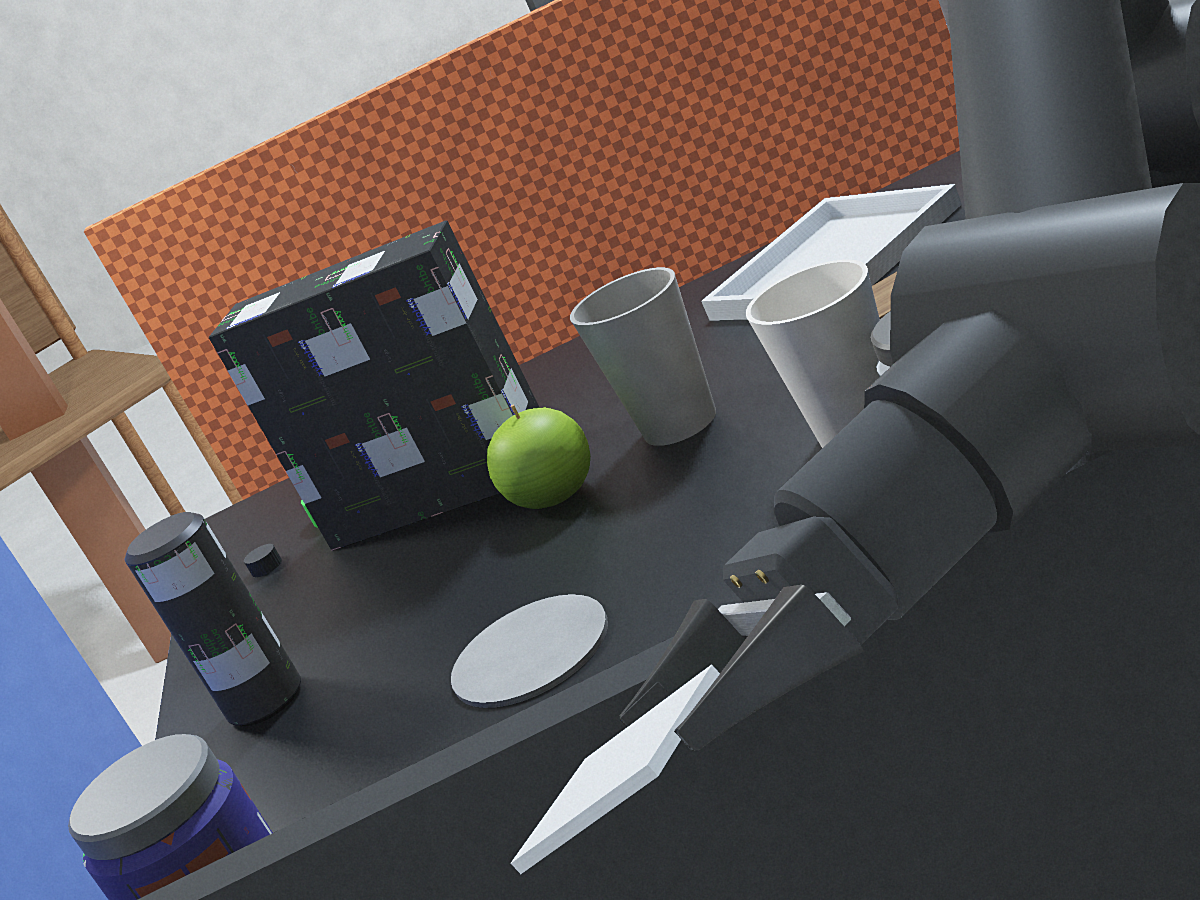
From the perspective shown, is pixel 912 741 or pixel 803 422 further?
pixel 803 422

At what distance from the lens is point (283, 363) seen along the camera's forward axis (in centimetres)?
111.5

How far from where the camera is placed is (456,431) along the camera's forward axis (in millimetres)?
1126

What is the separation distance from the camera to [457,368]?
1.103 metres

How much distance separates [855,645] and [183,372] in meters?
1.285

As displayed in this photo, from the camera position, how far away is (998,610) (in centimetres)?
61.4

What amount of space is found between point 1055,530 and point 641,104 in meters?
1.090

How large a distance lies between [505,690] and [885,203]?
1.993ft

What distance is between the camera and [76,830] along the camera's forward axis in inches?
27.95

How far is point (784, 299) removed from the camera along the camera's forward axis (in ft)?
3.260

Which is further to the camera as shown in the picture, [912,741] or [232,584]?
[232,584]

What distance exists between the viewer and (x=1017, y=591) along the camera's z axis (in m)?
0.612

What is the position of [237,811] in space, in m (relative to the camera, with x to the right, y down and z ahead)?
(-0.166, 0.166, 0.725)

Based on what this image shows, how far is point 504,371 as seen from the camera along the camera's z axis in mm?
1129

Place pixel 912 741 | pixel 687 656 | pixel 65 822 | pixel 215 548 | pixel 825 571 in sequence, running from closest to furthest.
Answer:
pixel 825 571 → pixel 687 656 → pixel 912 741 → pixel 215 548 → pixel 65 822

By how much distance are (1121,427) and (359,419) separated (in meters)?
0.701

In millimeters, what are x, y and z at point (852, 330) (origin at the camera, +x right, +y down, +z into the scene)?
(149, -71, 935)
